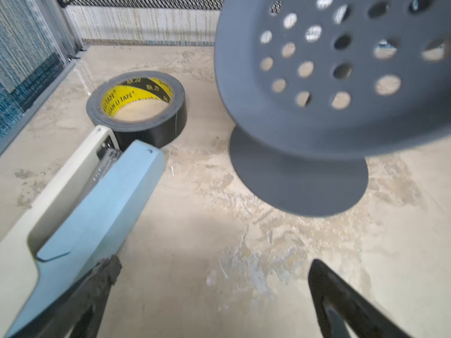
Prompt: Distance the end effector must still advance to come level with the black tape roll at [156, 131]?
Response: Roughly 127 millimeters.

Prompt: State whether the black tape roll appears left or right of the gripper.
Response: Left.

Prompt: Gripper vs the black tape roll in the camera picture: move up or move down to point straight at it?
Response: Up.

